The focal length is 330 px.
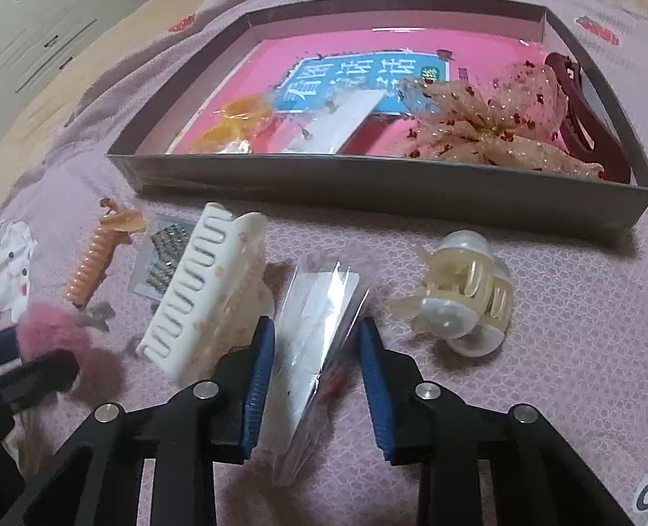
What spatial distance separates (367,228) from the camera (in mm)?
147

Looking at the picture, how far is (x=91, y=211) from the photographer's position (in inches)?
8.24

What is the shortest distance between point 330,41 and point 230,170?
199 mm

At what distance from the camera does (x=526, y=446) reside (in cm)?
5.7

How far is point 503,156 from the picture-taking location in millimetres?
120

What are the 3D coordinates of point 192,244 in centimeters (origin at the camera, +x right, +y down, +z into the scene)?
(-5.3, -0.7, 12.8)

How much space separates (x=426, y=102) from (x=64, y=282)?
0.259 meters

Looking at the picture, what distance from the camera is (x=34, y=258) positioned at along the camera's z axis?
0.698ft

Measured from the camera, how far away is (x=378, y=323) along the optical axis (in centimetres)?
12.7

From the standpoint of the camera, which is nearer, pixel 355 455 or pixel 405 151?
pixel 355 455

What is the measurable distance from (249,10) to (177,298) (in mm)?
431

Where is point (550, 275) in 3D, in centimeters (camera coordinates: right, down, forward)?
(9.5, 0.7, 11.6)

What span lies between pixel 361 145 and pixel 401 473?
0.158 metres

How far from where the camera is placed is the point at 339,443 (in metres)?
0.107

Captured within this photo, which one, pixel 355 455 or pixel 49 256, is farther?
pixel 49 256

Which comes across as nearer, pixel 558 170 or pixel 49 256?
pixel 558 170

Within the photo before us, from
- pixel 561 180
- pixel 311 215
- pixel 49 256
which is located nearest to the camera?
pixel 561 180

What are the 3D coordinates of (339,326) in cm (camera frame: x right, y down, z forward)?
(0.5, 2.1, 11.2)

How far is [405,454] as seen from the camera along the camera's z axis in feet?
0.215

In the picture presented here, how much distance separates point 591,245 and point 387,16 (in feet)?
0.855

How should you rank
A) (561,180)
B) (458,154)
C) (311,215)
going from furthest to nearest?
(311,215)
(458,154)
(561,180)

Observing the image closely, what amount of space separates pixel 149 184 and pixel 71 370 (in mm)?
125

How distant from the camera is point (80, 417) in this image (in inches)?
5.15
